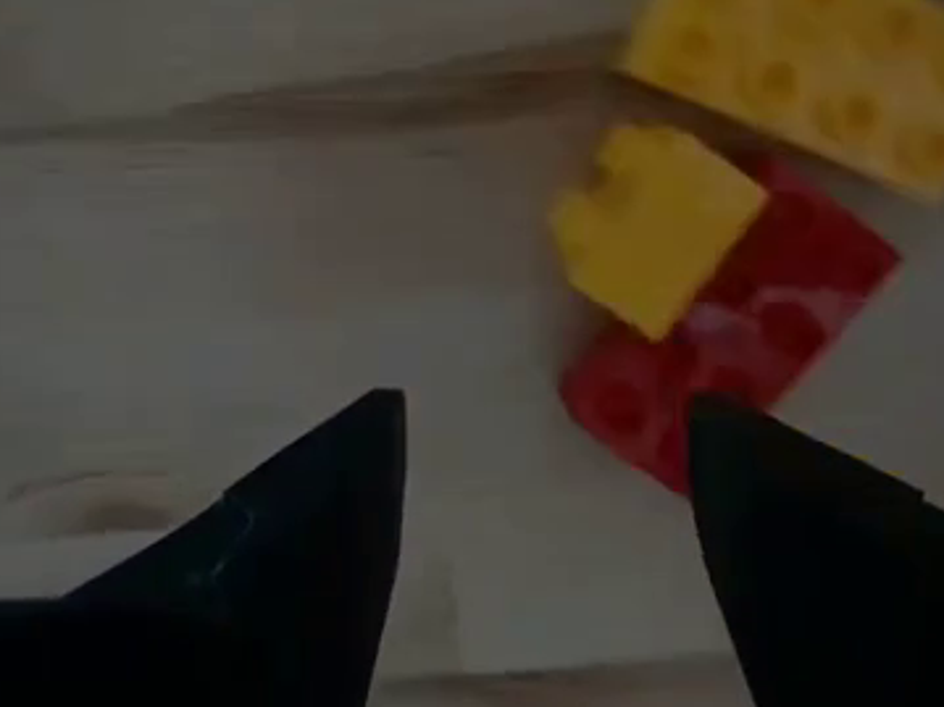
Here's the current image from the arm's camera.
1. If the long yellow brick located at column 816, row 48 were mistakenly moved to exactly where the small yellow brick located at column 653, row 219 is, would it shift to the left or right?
Left.
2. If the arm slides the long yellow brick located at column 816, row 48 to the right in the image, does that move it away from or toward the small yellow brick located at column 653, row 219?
Away from.
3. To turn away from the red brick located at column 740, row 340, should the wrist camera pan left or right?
Left.
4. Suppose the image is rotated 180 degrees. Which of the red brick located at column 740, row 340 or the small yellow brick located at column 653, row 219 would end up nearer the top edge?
The red brick.
